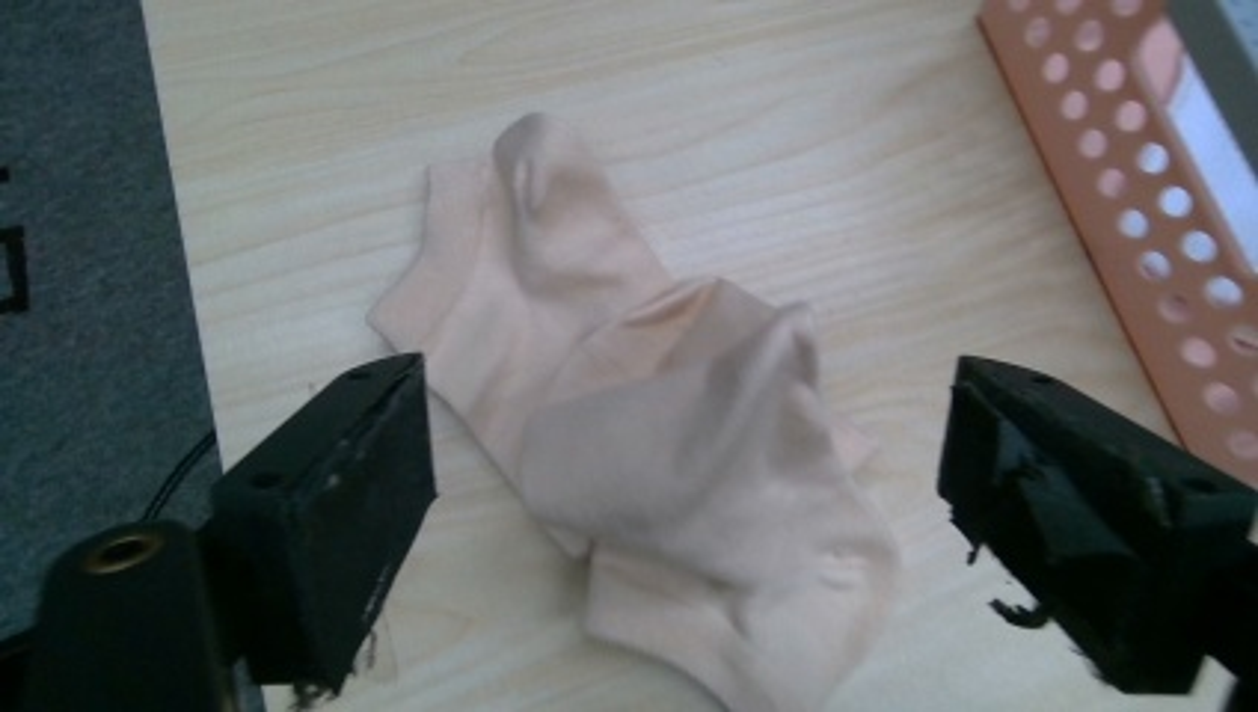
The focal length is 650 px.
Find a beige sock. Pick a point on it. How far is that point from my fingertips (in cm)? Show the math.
Where the fingertips would meet: pixel (683, 399), depth: about 11.4 cm
Beige sock: pixel (778, 582), depth: about 19.8 cm
Forward = object depth - fingertip depth = 19.8 - 11.4 = 8.4 cm
Right of the fingertips: about 3.6 cm
Down from the fingertips: about 6.2 cm
Total distance = sqrt(forward^2 + right^2 + down^2) = sqrt(8.4^2 + 3.6^2 + 6.2^2) = 11.0 cm
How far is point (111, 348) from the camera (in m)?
0.831
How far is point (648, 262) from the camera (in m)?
0.217
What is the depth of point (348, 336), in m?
0.206
